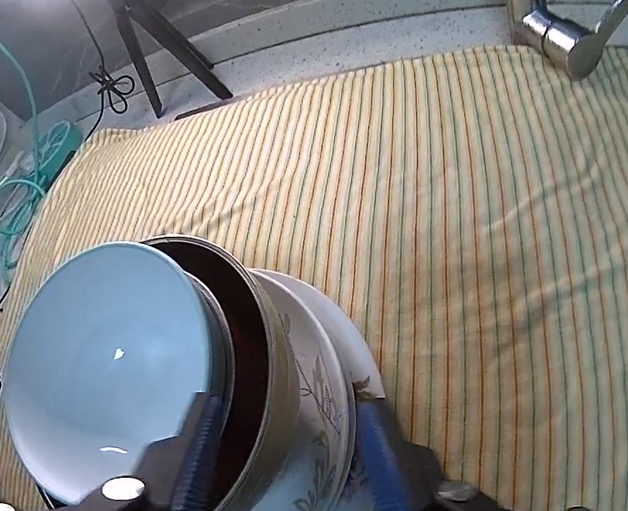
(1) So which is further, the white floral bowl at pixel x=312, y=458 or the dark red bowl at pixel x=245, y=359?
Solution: white floral bowl
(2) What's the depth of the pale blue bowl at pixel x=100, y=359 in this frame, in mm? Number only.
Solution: 163
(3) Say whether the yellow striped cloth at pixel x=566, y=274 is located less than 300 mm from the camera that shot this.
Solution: Yes.
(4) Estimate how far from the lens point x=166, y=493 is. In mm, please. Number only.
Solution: 71
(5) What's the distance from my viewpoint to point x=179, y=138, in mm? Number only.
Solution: 417
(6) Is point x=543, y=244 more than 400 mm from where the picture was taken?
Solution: No.
